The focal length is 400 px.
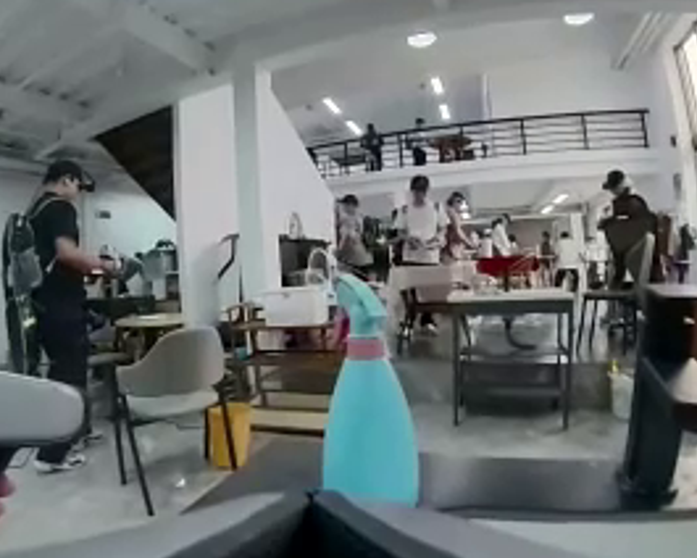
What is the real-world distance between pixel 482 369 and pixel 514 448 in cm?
69.3

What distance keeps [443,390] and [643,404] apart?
8.311 ft

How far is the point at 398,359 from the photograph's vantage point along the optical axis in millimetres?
2871

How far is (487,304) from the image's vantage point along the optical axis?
88.76 inches

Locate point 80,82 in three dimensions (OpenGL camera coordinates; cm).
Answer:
(-243.4, 185.6, -300.7)

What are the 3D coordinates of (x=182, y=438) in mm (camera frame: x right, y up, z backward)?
(-1020, -992, -2228)

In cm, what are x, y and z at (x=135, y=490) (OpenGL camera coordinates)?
(-101.0, -102.0, -160.0)

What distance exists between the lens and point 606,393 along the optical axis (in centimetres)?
227.6

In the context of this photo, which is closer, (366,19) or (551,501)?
(551,501)

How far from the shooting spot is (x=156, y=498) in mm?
1557

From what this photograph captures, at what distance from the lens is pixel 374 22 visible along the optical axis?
253.2 centimetres

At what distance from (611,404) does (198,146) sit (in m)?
3.897

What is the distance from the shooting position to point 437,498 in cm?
32.3

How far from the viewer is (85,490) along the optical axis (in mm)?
1555

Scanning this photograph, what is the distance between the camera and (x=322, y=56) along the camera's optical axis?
2.866 m

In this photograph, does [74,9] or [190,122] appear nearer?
[74,9]

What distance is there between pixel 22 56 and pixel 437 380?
408.7 cm

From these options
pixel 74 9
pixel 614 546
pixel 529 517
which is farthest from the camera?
pixel 74 9

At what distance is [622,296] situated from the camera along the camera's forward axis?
2.501 metres

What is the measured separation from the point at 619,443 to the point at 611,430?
16.7cm

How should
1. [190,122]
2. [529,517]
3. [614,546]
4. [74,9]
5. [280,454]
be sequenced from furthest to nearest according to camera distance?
[190,122], [74,9], [280,454], [529,517], [614,546]

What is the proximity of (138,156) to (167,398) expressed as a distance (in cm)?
374.8

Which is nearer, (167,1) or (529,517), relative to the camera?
(529,517)
